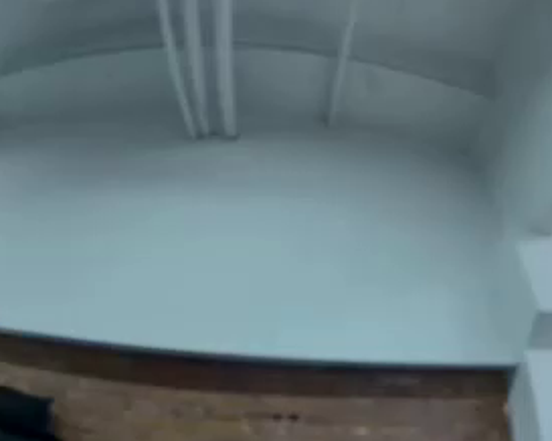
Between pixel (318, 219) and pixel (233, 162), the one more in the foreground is pixel (318, 219).
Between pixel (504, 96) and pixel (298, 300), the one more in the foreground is pixel (298, 300).
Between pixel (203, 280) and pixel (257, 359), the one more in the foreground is pixel (257, 359).
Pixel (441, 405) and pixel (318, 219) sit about 3.6 ft from each other.
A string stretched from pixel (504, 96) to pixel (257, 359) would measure 7.3 ft.
